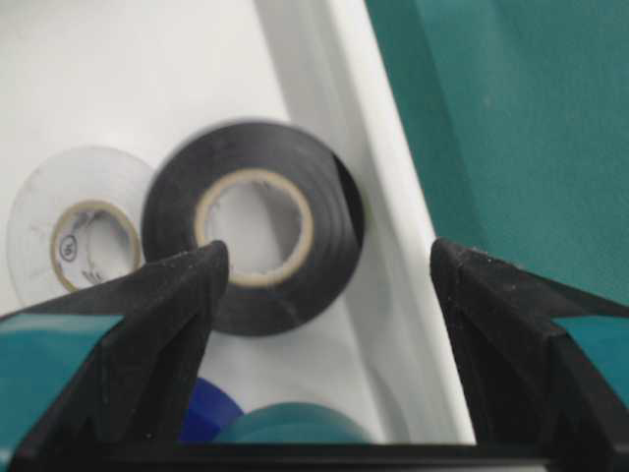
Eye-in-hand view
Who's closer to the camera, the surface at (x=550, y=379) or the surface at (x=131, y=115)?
the surface at (x=550, y=379)
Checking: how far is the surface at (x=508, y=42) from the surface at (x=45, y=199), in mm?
approximately 168 mm
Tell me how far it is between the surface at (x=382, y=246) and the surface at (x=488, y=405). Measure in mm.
approximately 88 mm
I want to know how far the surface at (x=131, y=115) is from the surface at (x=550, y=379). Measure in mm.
approximately 192 mm
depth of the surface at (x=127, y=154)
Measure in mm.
approximately 220 mm
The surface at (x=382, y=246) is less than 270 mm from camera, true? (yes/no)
yes
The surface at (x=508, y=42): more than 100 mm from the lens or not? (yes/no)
yes
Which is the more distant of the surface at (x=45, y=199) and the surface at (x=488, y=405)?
the surface at (x=45, y=199)
